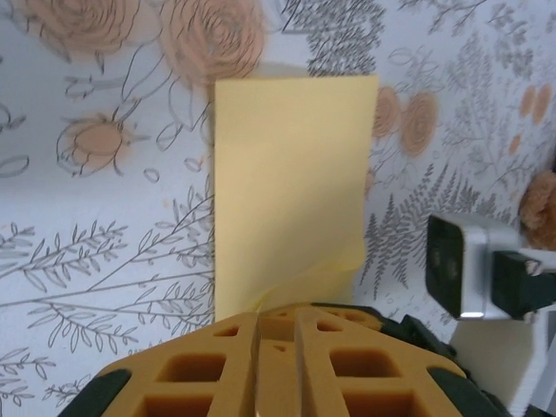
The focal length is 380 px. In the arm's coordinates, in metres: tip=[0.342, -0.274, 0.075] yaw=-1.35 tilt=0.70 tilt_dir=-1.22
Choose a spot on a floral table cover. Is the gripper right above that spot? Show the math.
Floral table cover: at (92, 245)
Spot straight below the gripper: (167, 238)
Offset right in the image ≈ -0.025 m
Offset up in the image ≈ 0.007 m
Image right, in the arm's axes = (cos(yaw), sin(yaw)) = (cos(-1.35), sin(-1.35)) = (0.219, -0.976)
Image up, in the arm's axes = (-sin(yaw), cos(yaw)) = (0.976, 0.219)
Move = offset right × image right + offset up × image up = -0.025 × (0.219, -0.976) + 0.007 × (0.976, 0.219) = (0.001, 0.026) m
New position = tip + move = (0.342, -0.274) + (0.001, 0.026) = (0.343, -0.248) m
Length of the move = √(0.001² + 0.026²) = 0.026 m
Lined up (within 0.02 m)? 0.026 ≥ 0.02, so no
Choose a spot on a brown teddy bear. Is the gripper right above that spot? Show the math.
Brown teddy bear: at (552, 199)
Spot straight below the gripper: (167, 238)
Offset right in the image ≈ 0.414 m
Offset up in the image ≈ -0.092 m (as if seen from straight overhead; perspective puts the point's pixel above the landing spot)
Image right, in the arm's axes = (cos(yaw), sin(yaw)) = (cos(-1.35), sin(-1.35)) = (0.219, -0.976)
Image up, in the arm's axes = (-sin(yaw), cos(yaw)) = (0.976, 0.219)
Move = offset right × image right + offset up × image up = 0.414 × (0.219, -0.976) + (-0.092) × (0.976, 0.219) = (0.001, -0.424) m
New position = tip + move = (0.342, -0.274) + (0.001, -0.424) = (0.343, -0.698) m
Length of the move = √(0.001² + (-0.424)²) = 0.424 m
Lined up (within 0.02 m)? 0.424 ≥ 0.02, so no
